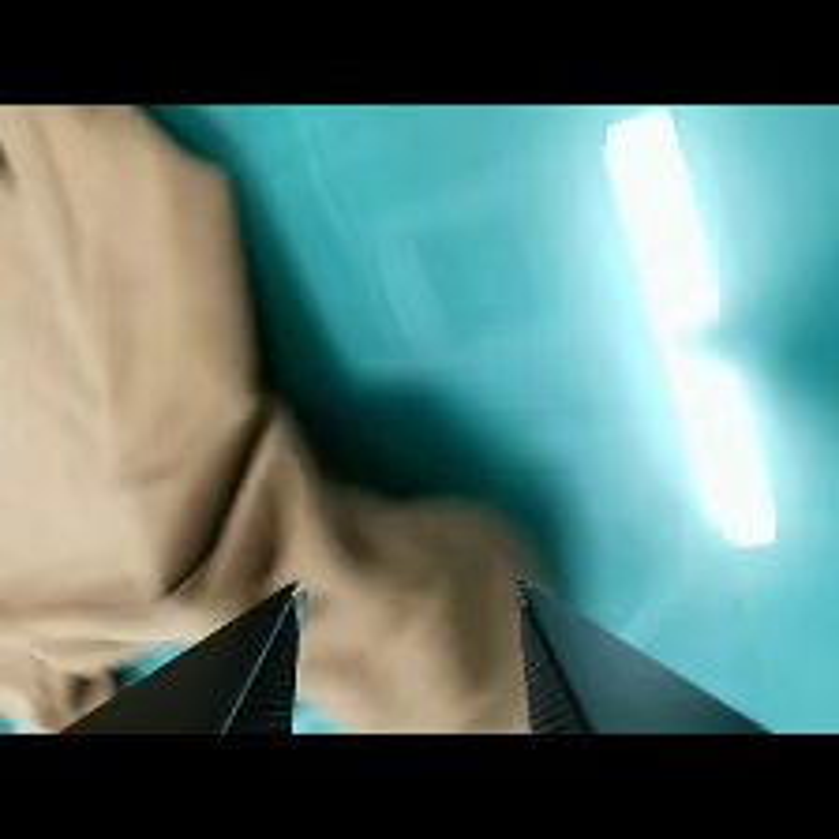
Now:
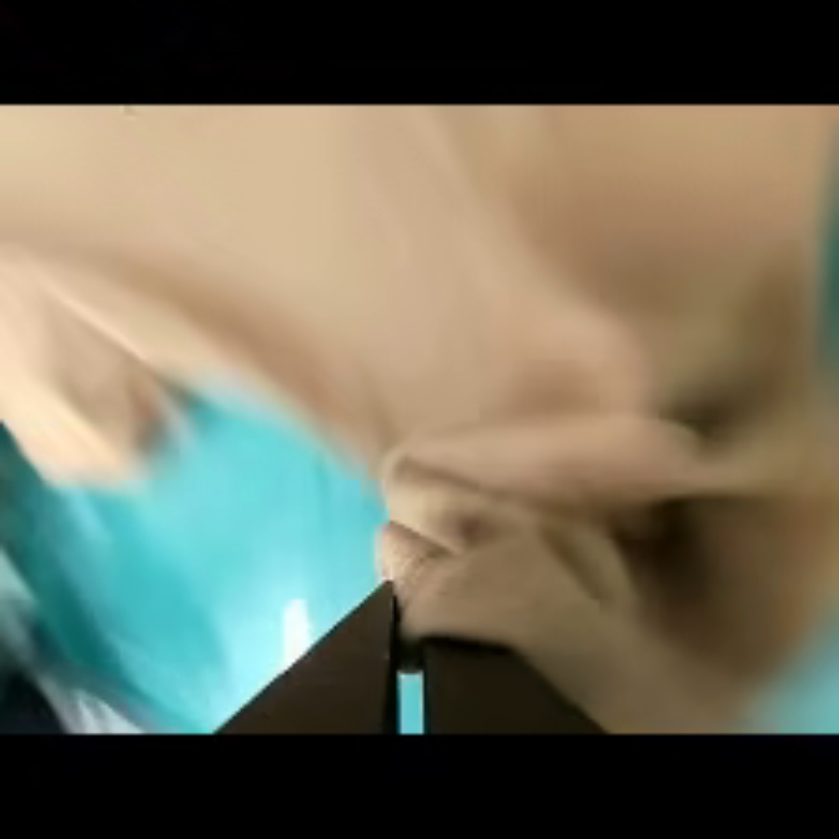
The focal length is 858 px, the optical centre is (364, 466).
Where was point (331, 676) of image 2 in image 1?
on the gripper
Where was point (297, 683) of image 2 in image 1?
on the gripper
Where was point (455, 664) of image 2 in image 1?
on the gripper
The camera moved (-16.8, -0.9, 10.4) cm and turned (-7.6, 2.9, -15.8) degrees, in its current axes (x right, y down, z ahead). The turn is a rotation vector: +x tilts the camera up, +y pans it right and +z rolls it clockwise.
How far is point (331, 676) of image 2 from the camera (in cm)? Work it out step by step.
In image 1: it moves with the camera, so can't triangulate
Depth by eye ≈ 14.5 cm
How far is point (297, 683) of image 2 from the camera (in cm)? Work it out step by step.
In image 1: it moves with the camera, so can't triangulate
Depth by eye ≈ 14.3 cm
